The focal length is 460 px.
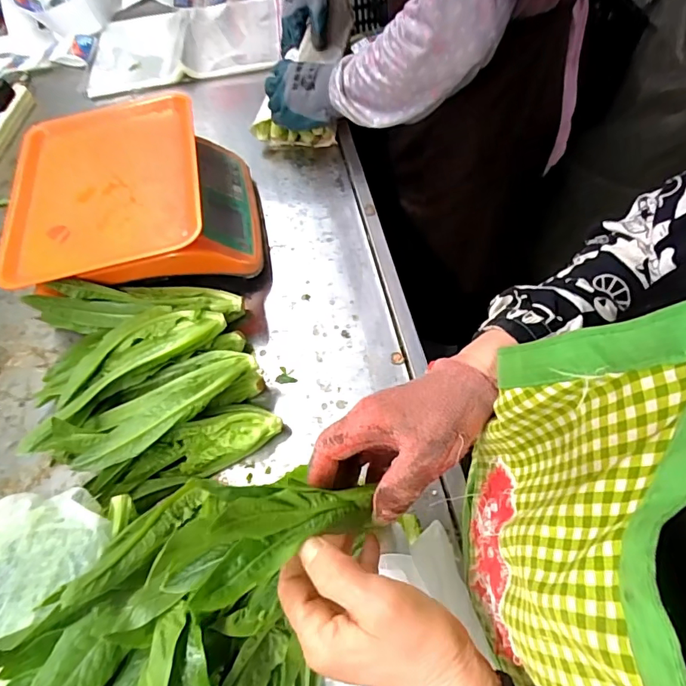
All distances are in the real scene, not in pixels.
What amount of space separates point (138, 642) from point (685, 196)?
0.471 meters

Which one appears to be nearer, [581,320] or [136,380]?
[581,320]

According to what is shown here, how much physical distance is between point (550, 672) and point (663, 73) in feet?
3.558

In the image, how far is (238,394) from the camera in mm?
524

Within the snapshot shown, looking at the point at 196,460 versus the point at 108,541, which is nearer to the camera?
the point at 108,541

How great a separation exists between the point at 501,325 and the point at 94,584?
1.088 feet

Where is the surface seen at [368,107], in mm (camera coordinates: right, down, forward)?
(31, -297, 573)

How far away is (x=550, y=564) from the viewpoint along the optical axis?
0.196 m

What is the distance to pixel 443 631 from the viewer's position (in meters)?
0.239

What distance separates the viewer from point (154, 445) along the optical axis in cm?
46.8

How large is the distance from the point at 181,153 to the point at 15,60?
62.4cm

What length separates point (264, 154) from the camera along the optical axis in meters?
0.756

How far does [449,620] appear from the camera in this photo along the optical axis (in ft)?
0.810

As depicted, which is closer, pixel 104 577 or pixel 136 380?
pixel 104 577

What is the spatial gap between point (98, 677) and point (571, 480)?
316 millimetres

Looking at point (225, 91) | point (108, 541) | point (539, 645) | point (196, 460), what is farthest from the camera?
point (225, 91)

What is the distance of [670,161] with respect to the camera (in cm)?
98.6

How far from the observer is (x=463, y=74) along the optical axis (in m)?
0.483

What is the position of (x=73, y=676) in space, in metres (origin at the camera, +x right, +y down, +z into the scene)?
(-0.170, 0.210, 0.293)

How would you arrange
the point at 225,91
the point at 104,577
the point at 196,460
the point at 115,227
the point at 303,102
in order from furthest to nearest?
the point at 225,91 > the point at 303,102 > the point at 115,227 > the point at 196,460 > the point at 104,577

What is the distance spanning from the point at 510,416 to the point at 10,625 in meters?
0.355

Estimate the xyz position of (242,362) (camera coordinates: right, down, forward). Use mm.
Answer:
(-110, 21, 500)

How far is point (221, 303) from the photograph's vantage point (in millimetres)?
544
